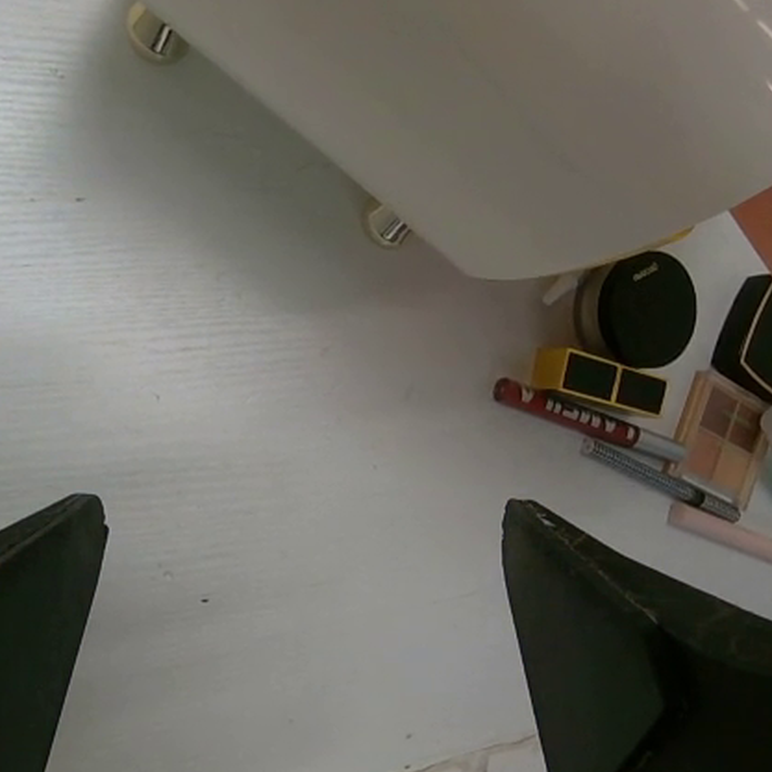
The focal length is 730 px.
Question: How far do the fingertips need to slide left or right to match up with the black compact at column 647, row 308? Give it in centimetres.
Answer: right 17.3

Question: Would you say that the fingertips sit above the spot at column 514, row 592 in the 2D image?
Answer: yes

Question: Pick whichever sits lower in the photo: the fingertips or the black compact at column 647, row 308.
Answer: the fingertips

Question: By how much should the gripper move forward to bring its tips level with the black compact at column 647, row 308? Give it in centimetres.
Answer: 21.0

